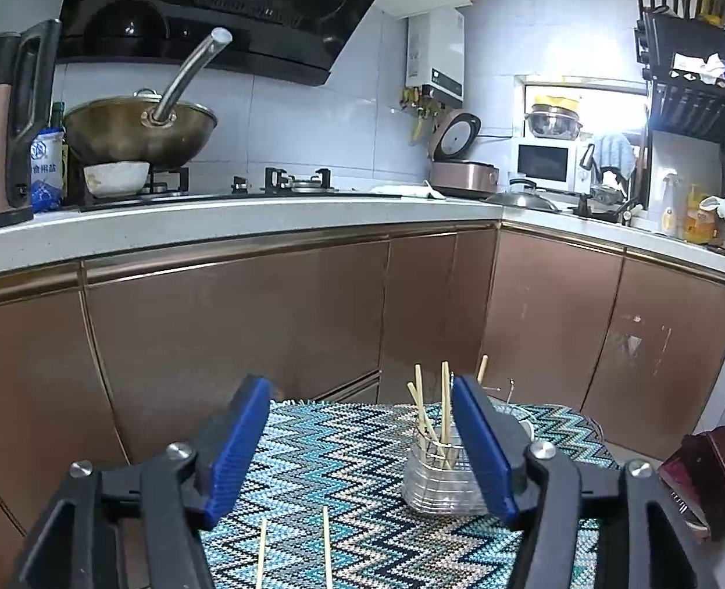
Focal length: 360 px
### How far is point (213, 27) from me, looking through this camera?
68.0 cm

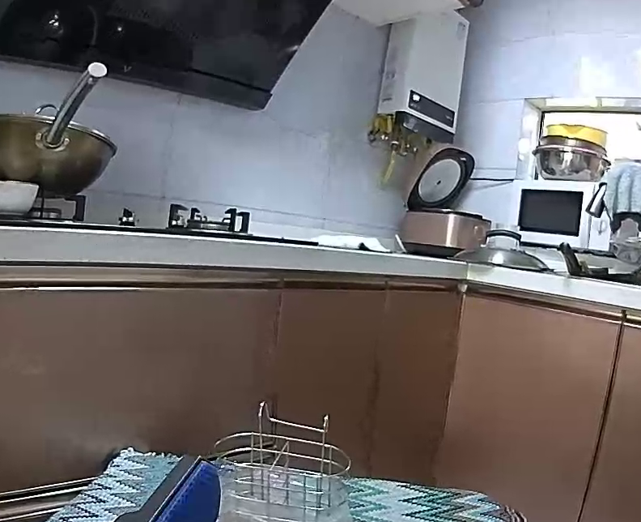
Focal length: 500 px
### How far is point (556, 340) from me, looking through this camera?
109.9 cm

